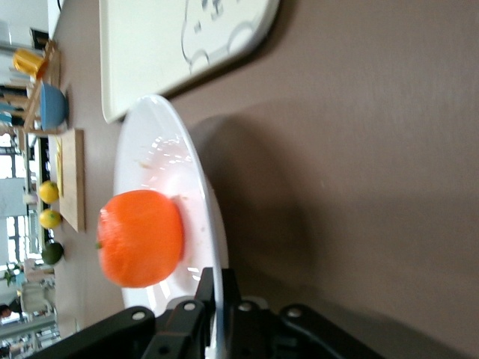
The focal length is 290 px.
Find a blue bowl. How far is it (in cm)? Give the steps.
Position in the image: (54, 105)
Opposite edges: (53, 86), (53, 128)
Size in pixels = 128 - 86 = 42 px
True size ≈ 11.8 cm
Distance = focal length · true size / size in pixels = 290 · 11.8 / 42 = 81.5 cm
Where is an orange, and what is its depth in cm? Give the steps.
Position in the image: (140, 227)
Opposite edges: (136, 190), (144, 286)
Size in pixels = √((144 - 136)² + (286 - 190)²) = 96 px
True size ≈ 7.0 cm
Distance = focal length · true size / size in pixels = 290 · 7.0 / 96 = 21.1 cm
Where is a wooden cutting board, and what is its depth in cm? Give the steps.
Position in the image: (70, 167)
Opposite edges: (70, 130), (71, 225)
Size in pixels = √((71 - 70)² + (225 - 130)²) = 95 px
True size ≈ 23.9 cm
Distance = focal length · true size / size in pixels = 290 · 23.9 / 95 = 73.0 cm
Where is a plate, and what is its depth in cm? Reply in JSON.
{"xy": [157, 156], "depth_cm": 24.3}
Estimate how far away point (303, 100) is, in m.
0.16
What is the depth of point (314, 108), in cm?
15.2
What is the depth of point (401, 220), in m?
0.12
